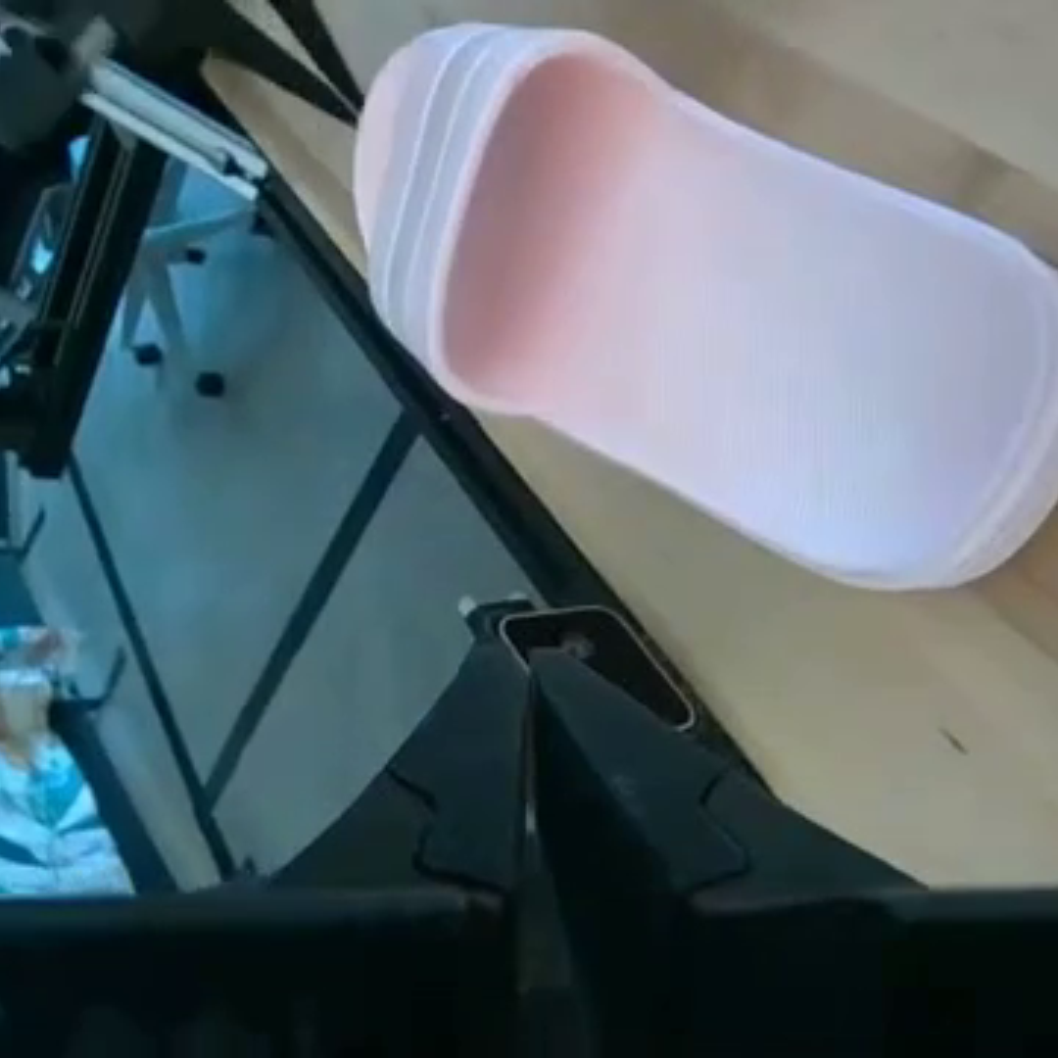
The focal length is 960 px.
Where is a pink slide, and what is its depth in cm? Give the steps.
Location: (665, 289)
Edges: (632, 467), (788, 148)
Apparent size = sqrt((788 - 632)^2 + (467 - 148)^2) = 355 px
Real size ≈ 8.2 cm
Distance from the camera = focal length * real size / apparent size = 960 * 8.2 / 355 = 22.2 cm
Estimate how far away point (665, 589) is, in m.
0.26
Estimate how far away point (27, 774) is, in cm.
252.5
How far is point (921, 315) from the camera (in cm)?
19.5
